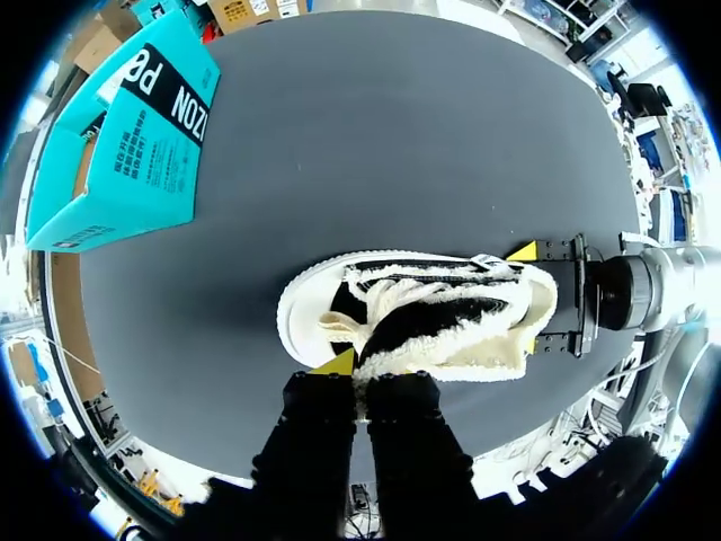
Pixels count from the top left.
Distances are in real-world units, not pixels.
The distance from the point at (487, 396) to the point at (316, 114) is 14.7 in.
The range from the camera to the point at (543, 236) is 9.0 in.
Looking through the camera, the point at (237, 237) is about 8.2 in away.
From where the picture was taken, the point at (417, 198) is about 8.6 in away.
